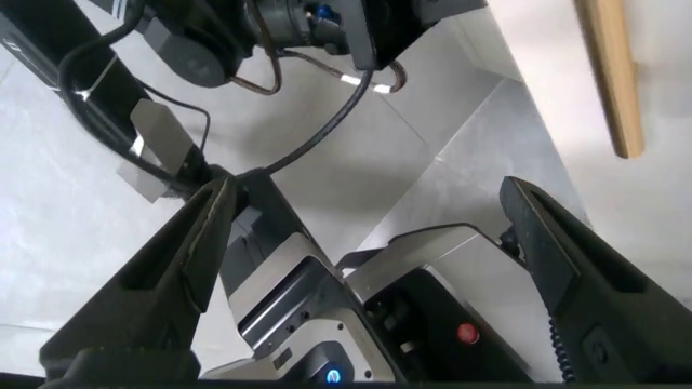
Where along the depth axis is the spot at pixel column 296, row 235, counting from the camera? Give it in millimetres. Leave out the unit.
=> 634
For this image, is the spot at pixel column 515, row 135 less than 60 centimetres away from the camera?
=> no
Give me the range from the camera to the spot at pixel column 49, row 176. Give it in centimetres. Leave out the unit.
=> 73.0
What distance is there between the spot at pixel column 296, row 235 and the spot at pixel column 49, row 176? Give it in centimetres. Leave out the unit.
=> 54.9
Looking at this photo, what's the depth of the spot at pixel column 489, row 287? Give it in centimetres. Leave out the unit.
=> 73.7
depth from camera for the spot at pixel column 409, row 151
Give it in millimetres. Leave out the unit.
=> 930
